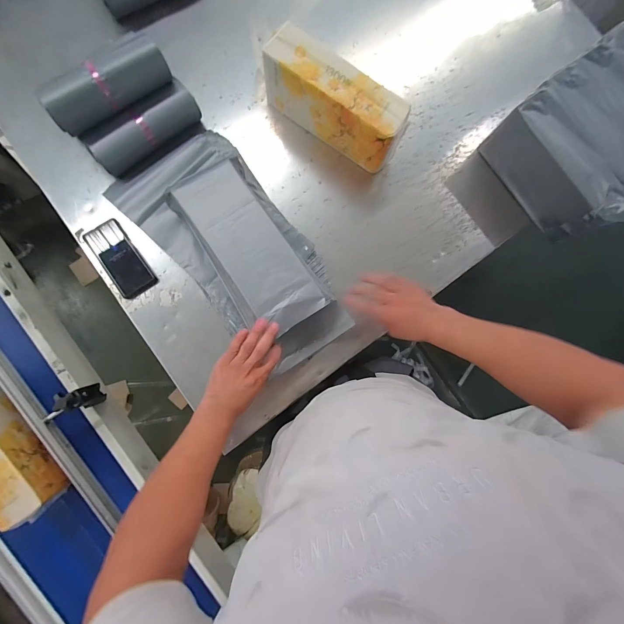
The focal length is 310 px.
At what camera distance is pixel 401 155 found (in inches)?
29.02

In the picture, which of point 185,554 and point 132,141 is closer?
point 185,554

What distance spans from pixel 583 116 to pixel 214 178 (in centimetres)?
75.8

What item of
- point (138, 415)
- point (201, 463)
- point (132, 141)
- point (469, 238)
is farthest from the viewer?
point (138, 415)

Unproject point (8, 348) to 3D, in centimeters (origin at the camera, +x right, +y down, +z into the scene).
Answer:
(-70.3, 8.6, 71.2)

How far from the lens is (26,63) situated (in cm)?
68.9

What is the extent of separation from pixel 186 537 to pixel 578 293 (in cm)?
135.8

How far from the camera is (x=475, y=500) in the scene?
0.690ft

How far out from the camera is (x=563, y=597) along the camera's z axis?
15.2 centimetres

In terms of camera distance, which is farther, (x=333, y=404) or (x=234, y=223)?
(x=234, y=223)

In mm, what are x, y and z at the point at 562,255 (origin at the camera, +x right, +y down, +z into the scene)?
(897, -201, 1100)

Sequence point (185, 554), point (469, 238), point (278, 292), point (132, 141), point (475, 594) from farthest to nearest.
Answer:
point (469, 238) → point (132, 141) → point (278, 292) → point (185, 554) → point (475, 594)

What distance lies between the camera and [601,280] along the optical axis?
104.4 centimetres

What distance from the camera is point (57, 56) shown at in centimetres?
71.5

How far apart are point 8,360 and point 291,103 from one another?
857 millimetres

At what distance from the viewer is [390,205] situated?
70.8 cm

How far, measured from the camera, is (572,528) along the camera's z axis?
178mm

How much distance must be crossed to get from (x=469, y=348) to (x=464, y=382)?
3.737ft

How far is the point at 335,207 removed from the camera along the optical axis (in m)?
0.71

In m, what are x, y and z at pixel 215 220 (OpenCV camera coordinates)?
(-0.181, -0.172, 0.578)

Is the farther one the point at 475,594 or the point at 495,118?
the point at 495,118

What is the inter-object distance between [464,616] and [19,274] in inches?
43.16

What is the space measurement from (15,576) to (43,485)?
0.30 meters
